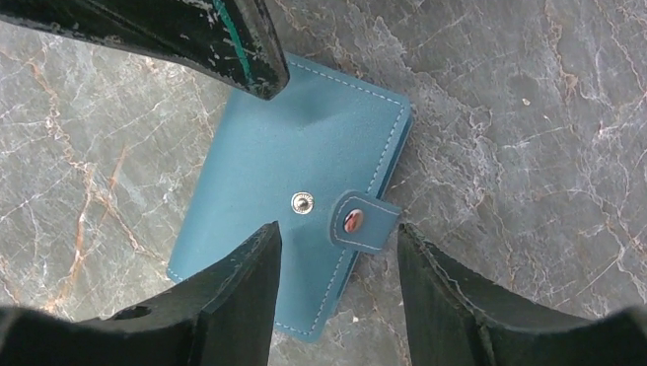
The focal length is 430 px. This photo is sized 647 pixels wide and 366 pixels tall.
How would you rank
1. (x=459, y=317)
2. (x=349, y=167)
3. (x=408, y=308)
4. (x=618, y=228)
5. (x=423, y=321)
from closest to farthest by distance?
(x=459, y=317) → (x=423, y=321) → (x=408, y=308) → (x=349, y=167) → (x=618, y=228)

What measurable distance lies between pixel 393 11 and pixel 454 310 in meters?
0.15

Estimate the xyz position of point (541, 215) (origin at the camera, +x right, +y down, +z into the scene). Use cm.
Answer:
(10.3, 1.5, 19.5)

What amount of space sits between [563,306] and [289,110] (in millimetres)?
158

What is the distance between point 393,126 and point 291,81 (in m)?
0.04

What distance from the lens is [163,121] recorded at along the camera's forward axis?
0.20 m

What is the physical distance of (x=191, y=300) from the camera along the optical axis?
0.08 metres

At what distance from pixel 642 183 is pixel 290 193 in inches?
6.45

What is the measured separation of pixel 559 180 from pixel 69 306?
0.788 feet

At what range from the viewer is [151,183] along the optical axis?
20.2 cm

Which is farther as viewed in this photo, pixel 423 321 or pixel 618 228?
pixel 618 228

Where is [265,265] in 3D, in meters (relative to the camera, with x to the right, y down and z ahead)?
(-0.015, 0.022, 0.116)

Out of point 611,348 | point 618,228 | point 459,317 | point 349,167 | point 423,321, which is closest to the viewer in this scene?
point 611,348

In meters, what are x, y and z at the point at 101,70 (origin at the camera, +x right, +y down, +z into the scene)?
(-0.101, -0.051, 0.198)

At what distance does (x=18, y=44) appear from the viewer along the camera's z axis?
0.650ft

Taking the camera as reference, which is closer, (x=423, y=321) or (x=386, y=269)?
(x=423, y=321)

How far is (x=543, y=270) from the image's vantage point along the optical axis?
0.20 meters

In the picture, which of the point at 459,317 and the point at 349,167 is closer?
the point at 459,317

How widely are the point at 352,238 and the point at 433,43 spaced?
0.10 meters

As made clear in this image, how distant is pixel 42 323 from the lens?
1.48 inches

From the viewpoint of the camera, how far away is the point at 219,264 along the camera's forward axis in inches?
4.10

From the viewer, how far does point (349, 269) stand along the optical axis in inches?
6.91

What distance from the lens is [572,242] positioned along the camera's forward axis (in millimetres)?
195
